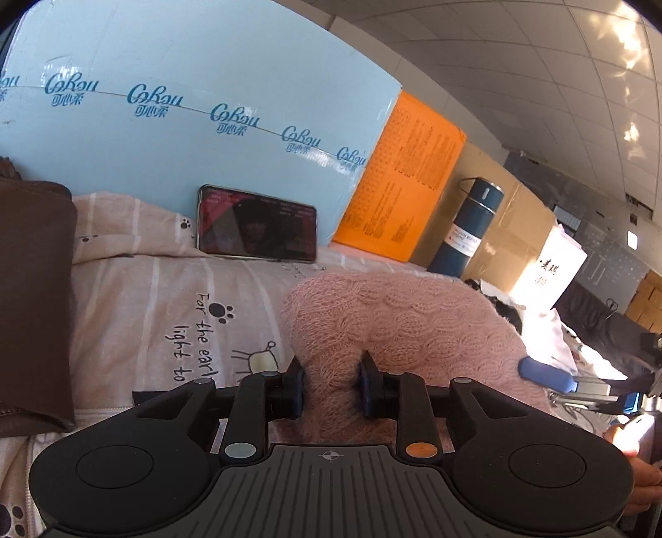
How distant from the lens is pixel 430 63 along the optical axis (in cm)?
338.7

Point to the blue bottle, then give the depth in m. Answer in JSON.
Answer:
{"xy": [467, 232], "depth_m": 0.530}

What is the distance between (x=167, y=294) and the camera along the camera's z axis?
7.96 inches

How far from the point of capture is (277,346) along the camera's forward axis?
21.7cm

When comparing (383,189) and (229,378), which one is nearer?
(229,378)

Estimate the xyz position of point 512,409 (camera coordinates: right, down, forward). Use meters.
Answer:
(0.054, 0.037, 0.076)

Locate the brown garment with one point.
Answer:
(33,289)

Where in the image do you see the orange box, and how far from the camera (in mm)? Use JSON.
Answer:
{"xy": [405, 182], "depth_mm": 514}

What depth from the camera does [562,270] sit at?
0.79m

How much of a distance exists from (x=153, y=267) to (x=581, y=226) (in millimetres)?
7058

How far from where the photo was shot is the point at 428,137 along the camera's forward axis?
0.48m

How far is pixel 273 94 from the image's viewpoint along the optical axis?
0.920 ft

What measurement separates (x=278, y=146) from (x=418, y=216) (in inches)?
12.77

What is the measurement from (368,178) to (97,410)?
1.582 feet

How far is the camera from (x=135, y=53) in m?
0.17

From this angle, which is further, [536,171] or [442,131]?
[536,171]

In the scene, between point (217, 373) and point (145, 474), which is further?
point (217, 373)

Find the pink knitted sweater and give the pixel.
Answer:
[396, 327]

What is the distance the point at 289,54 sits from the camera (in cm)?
26.0

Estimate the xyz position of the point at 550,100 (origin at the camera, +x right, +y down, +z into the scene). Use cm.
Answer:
(250.2, -211.6, 240.7)

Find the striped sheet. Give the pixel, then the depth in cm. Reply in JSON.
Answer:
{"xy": [149, 313], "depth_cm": 17.9}

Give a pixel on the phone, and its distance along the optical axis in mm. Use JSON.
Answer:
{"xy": [256, 225], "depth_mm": 338}

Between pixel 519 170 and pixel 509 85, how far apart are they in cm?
299.7
